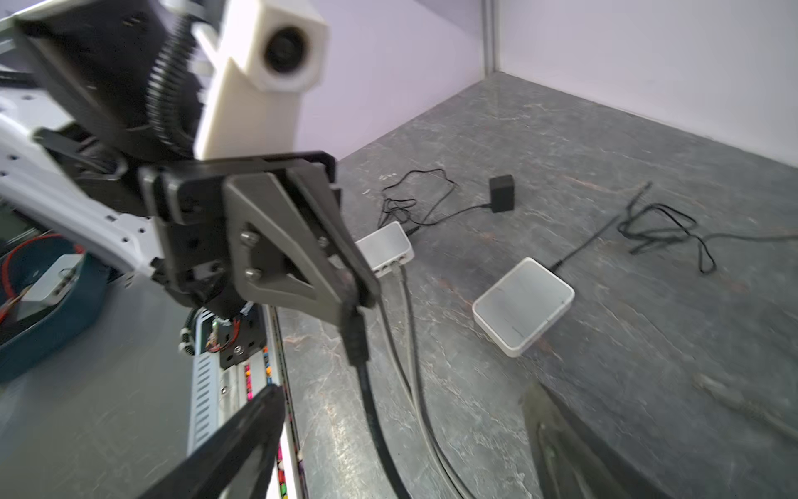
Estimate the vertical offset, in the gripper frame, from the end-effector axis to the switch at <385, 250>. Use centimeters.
The up/down move of the end effector in its own frame that lines it up with the switch at <385, 250> is 12.6 cm down.
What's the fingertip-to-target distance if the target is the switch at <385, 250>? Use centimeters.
The fingertips are 35.0 cm from the switch at <385, 250>.
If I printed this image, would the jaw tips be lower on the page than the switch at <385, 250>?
Yes.
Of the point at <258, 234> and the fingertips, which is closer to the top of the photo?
The point at <258, 234> is closer to the top edge than the fingertips.
